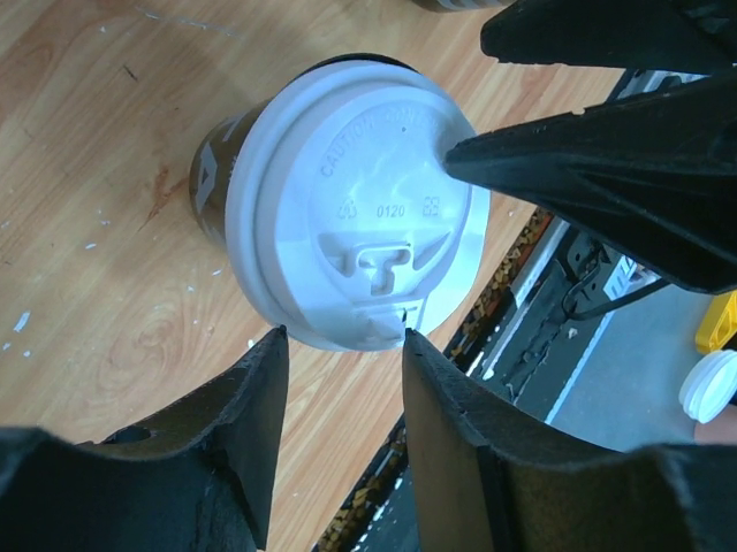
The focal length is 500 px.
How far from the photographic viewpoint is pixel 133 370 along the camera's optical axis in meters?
0.21

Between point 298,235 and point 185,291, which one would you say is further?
point 185,291

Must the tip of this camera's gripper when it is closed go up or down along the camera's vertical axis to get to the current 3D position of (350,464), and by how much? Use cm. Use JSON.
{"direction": "down", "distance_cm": 9.8}

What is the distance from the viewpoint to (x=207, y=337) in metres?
0.23

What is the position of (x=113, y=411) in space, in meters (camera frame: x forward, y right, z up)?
(0.214, -0.112, -0.060)

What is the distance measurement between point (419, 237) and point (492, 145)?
0.108 ft

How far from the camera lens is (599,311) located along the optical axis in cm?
38.6

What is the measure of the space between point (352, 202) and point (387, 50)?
16.0 cm

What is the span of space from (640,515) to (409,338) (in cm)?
9.9

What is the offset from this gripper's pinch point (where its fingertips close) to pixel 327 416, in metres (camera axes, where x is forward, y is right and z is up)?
(0.138, -0.017, -0.063)

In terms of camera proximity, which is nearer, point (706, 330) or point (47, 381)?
point (47, 381)

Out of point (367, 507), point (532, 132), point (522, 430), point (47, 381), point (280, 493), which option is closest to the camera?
point (522, 430)

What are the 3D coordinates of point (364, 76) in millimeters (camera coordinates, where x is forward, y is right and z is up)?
(138, -1, 55)

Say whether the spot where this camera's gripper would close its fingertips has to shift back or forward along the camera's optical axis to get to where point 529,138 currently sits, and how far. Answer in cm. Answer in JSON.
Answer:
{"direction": "back", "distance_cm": 2.6}

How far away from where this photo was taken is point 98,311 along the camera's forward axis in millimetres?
202

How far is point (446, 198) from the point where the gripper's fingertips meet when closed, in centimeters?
5.2

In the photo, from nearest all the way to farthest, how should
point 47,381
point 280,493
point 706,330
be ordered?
point 47,381, point 280,493, point 706,330

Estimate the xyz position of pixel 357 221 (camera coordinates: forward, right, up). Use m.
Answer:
(0.136, -0.003, 0.015)

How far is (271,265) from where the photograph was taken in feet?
0.43

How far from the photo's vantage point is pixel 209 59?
0.21 metres

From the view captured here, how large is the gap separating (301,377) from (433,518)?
0.600ft

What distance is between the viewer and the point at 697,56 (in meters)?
0.14

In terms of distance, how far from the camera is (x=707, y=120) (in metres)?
0.09

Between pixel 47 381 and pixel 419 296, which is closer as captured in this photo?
pixel 419 296

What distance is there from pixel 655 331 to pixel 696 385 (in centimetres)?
11.9

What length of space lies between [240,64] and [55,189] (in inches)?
3.64

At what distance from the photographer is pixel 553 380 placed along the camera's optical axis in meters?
0.42
